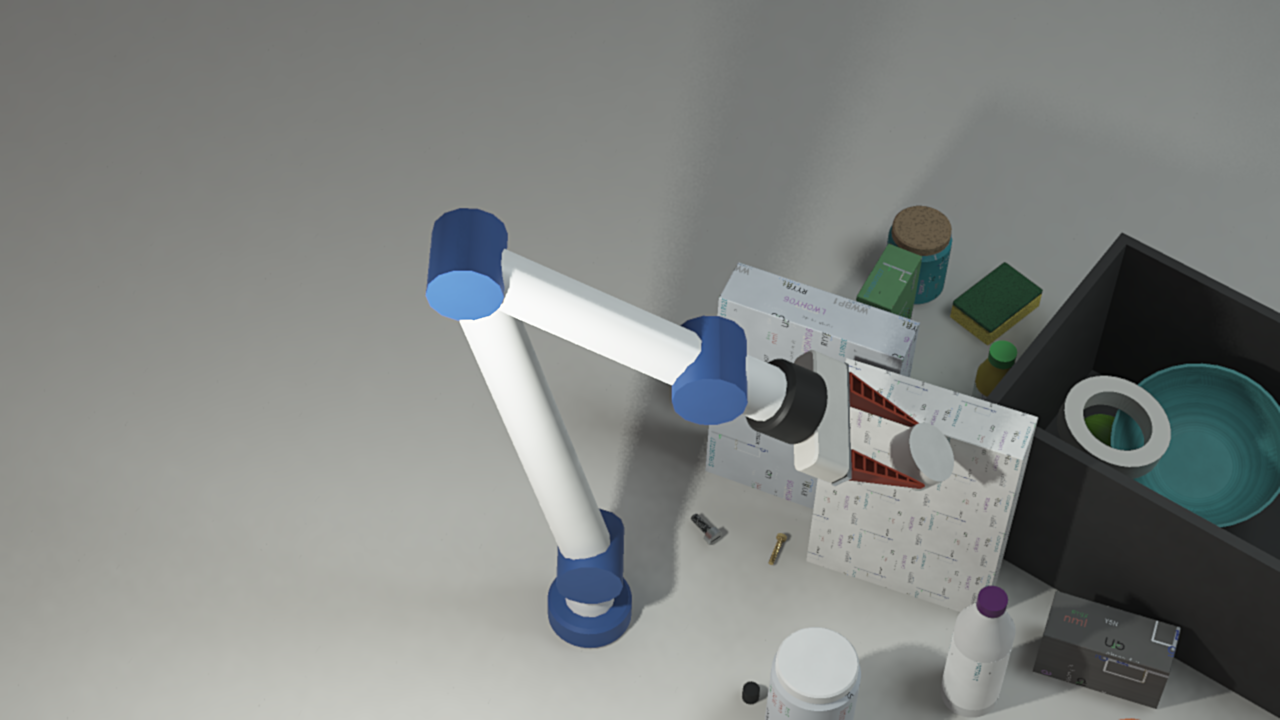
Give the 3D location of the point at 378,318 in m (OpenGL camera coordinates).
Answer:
(-0.304, 0.048, -2.797)

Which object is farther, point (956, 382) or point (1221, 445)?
point (956, 382)

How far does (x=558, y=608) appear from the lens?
98.82 inches

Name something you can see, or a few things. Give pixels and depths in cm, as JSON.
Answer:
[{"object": "cylinder", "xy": [922, 454], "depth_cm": 230.1}, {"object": "sponge", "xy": [996, 303], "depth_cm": 279.6}]

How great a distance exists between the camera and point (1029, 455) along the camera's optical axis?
2460mm

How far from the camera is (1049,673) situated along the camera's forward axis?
2.508 meters

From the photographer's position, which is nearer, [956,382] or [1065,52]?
[956,382]

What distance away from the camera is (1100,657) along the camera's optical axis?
2.456 m

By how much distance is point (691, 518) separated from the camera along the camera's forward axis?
8.584 ft

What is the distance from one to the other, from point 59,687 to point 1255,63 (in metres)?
1.686

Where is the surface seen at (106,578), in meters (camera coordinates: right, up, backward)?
(-0.567, -0.232, -2.561)

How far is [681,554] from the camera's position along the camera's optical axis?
2.599m

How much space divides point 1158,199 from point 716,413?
0.996 meters

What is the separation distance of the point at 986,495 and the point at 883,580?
0.217 meters

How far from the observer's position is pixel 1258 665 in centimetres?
245.3

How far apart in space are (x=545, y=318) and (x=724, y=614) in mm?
560

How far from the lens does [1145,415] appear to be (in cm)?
252.6
